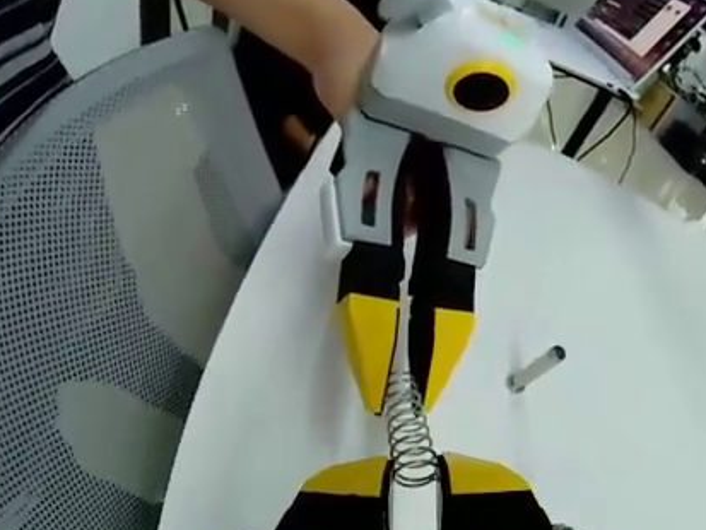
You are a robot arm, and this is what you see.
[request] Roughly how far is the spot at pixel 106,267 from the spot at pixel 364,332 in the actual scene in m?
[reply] 0.166 metres
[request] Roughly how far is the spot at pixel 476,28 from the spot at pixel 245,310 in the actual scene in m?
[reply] 0.226 metres
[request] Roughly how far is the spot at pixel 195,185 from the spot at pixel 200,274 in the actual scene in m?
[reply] 0.066 metres
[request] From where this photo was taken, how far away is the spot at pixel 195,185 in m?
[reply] 0.245 metres
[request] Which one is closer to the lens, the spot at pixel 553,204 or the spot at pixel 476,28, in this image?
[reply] The spot at pixel 476,28
